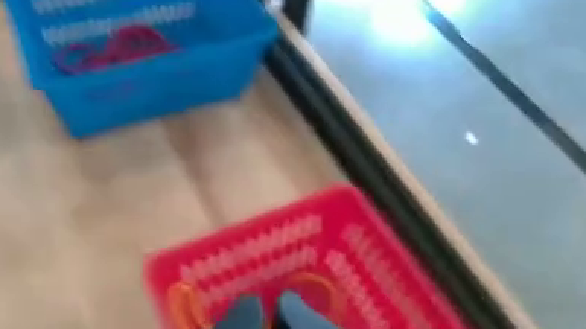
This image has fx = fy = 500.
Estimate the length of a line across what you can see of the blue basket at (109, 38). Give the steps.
Actual size ~ 15.2 cm
Edges: (25, 60), (258, 2)
Apparent size = sqrt((258 - 25)**2 + (60 - 2)**2) = 240 px
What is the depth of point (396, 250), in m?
0.23
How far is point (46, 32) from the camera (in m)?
0.35
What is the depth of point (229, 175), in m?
0.32
